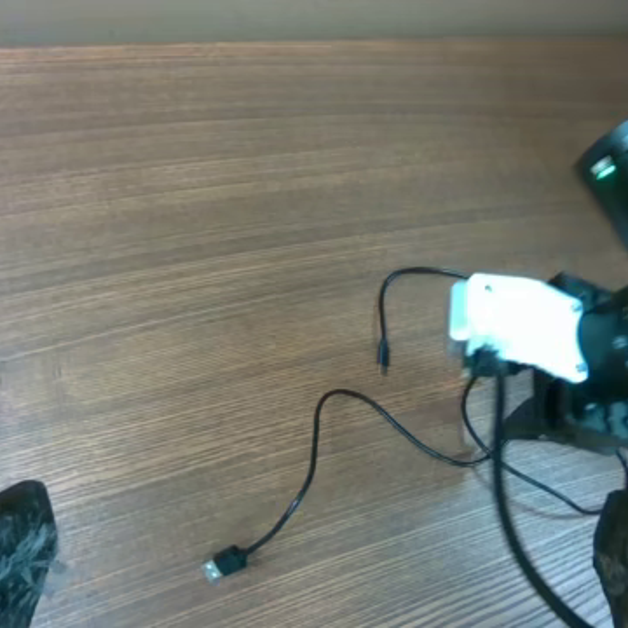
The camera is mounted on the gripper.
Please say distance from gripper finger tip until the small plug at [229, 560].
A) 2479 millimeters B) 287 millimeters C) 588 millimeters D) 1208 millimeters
B
